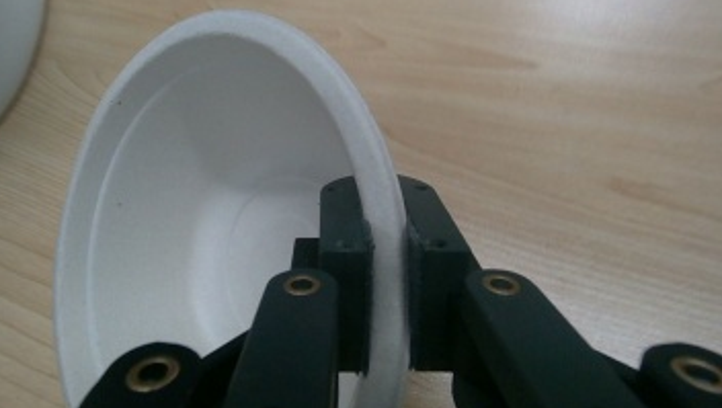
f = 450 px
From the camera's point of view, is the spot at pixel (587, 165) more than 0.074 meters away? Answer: Yes
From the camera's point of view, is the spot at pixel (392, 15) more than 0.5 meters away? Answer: No
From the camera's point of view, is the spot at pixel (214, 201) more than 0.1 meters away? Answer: Yes
